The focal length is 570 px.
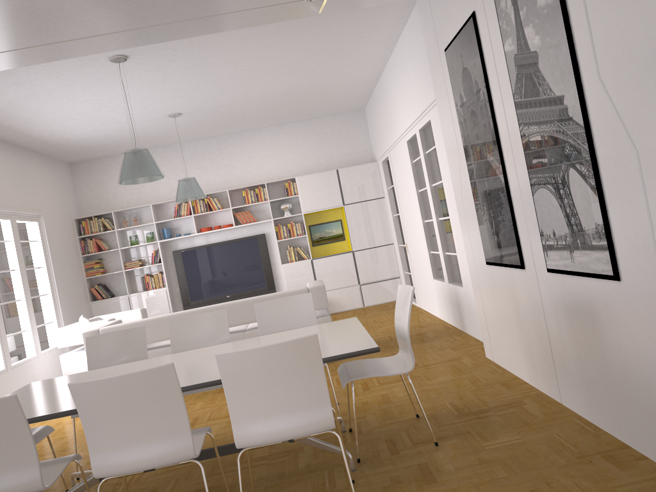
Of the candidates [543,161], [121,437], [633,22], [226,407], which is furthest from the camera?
[226,407]

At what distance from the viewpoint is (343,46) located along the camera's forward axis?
21.8 ft

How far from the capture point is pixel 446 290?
6.87 m

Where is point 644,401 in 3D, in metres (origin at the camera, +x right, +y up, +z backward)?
(1.50, -0.80, -2.69)

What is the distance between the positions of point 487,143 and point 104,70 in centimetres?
411

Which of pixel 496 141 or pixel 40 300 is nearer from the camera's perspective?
pixel 496 141

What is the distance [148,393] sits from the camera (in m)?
2.56

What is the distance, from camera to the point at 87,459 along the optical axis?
4422 millimetres

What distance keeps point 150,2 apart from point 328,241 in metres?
6.41

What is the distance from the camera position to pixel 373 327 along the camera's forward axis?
7.85 m

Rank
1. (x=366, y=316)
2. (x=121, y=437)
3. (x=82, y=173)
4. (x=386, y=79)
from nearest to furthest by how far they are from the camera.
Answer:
(x=121, y=437), (x=386, y=79), (x=366, y=316), (x=82, y=173)

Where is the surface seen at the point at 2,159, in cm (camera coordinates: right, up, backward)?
(-441, 101, -771)

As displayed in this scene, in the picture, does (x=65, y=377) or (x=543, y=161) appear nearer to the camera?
(x=543, y=161)

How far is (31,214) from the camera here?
8.19 meters

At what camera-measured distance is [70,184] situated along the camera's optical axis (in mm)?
9907

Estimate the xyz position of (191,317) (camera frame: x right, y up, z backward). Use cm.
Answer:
(-110, -68, -460)

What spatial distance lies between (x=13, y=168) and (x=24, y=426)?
6.46 m

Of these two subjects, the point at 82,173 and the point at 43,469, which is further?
the point at 82,173

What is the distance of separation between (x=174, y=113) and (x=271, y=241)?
3.02m

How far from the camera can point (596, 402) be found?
3177 millimetres

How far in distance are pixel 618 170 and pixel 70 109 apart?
255 inches

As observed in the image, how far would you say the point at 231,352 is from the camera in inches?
100

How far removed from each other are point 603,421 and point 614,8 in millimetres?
2148
